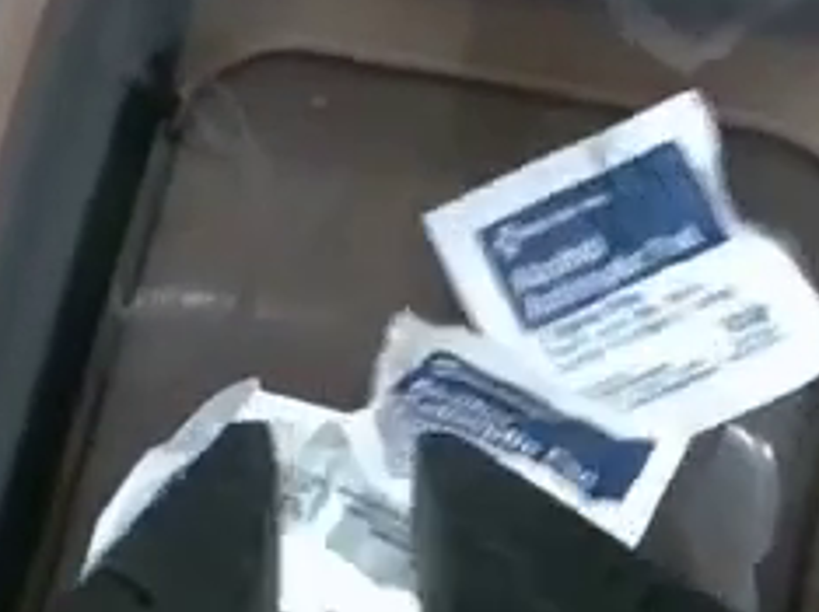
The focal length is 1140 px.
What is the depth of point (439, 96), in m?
0.201
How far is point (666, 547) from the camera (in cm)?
17.7
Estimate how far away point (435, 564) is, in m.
0.092
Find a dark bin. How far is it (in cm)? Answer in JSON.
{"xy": [246, 19], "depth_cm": 21.2}
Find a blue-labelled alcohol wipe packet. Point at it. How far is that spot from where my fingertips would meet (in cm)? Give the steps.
Where the fingertips would meet: pixel (356, 479), depth ≈ 11.0 cm
Blue-labelled alcohol wipe packet: pixel (610, 271), depth ≈ 18.2 cm
Ahead = object depth - fingertip depth = 18.2 - 11.0 = 7.2 cm
Right of the fingertips ≈ 4.8 cm
Down from the fingertips ≈ -2.1 cm
Straight-line distance = sqrt(ahead^2 + right^2 + down^2) = sqrt(7.2^2 + 4.8^2 + (-2.1)^2) = 8.9 cm
